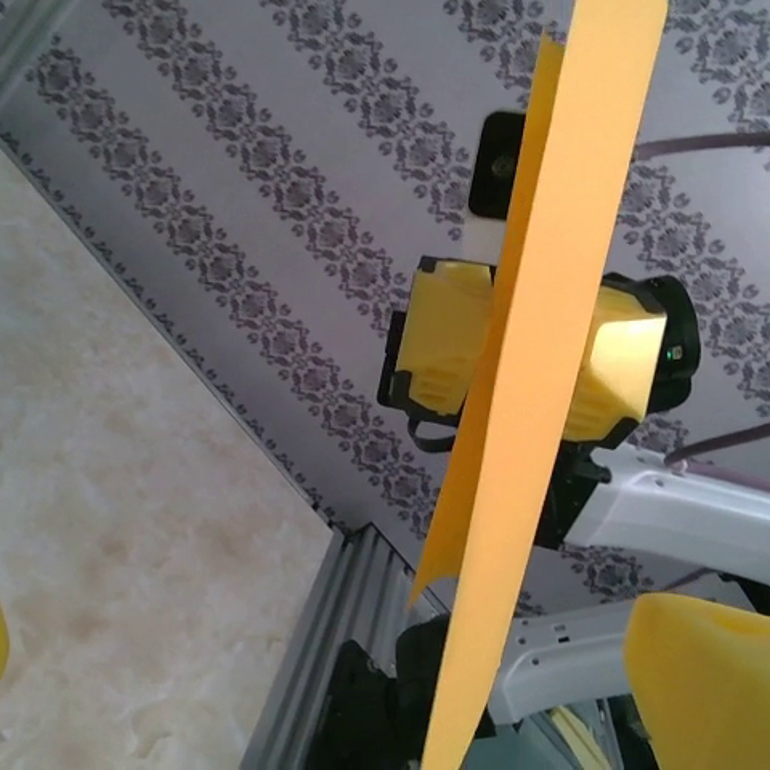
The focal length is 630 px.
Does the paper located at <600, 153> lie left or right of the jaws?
My answer: right.

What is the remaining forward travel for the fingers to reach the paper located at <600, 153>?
About 28 mm, forward only.

